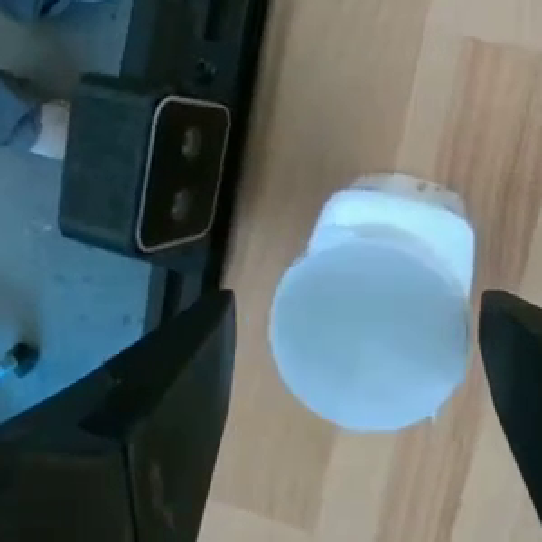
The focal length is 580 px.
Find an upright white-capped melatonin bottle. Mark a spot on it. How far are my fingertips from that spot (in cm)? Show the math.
Where the fingertips would meet: at (358, 313), depth ≈ 10.9 cm
Upright white-capped melatonin bottle: at (374, 326), depth ≈ 11.2 cm
Forward = object depth − fingertip depth = 11.2 − 10.9 = 0.3 cm
Right of the fingertips ≈ 0.3 cm
Down from the fingertips ≈ 0.3 cm
Straight-line distance = √(forward² + right² + down²) = √(0.3² + 0.3² + 0.3²) = 0.5 cm
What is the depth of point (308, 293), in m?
0.114
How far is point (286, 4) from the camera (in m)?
0.190
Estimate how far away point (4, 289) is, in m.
1.241
